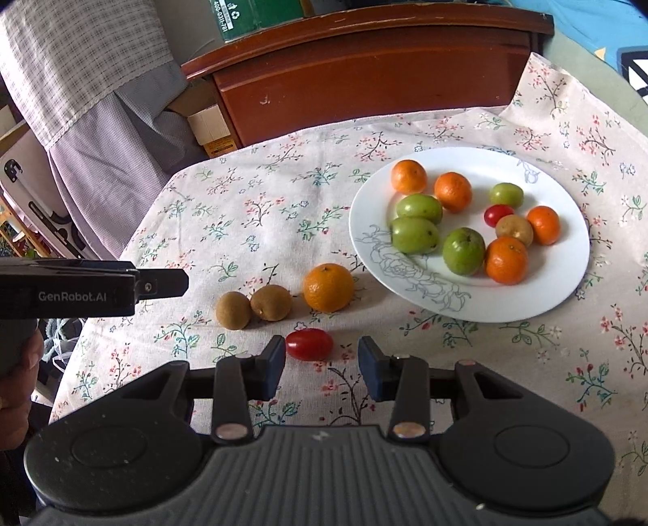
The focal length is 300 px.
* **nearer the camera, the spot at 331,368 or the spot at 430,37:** spot at 331,368
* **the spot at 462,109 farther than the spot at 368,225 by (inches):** 3.6
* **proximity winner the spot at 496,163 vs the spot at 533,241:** spot at 533,241
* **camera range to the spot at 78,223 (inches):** 21.9
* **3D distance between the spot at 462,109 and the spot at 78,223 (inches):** 32.3
